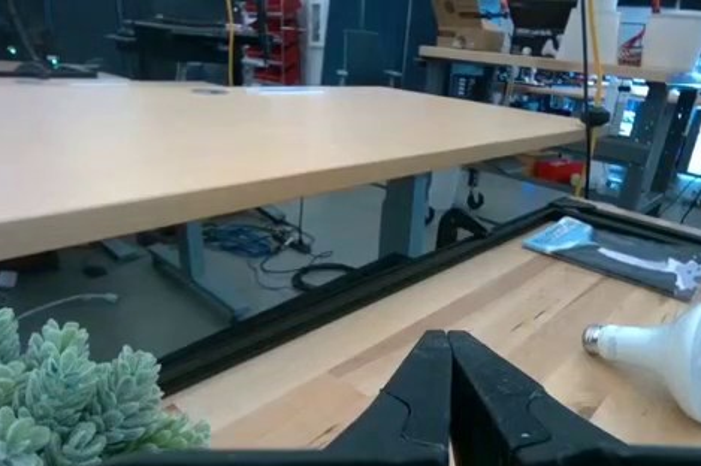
Suppose a robot must pull the bulb at [695, 350], not push it, so it ends up further off-centre in the image. Which side of the bulb at [695, 350] should the gripper hold, right or left?
Options: left | right
Answer:
right
If the bulb at [695, 350] were slid straight toward the plant at [38, 411], would it move right or left across the image?
Options: right | left
Answer:
left
In a depth map where nearer surfaces are rendered brighter, which of the bulb at [695, 350] or the plant at [38, 411] would appear brighter?
Options: the plant | the bulb
Answer:
the plant
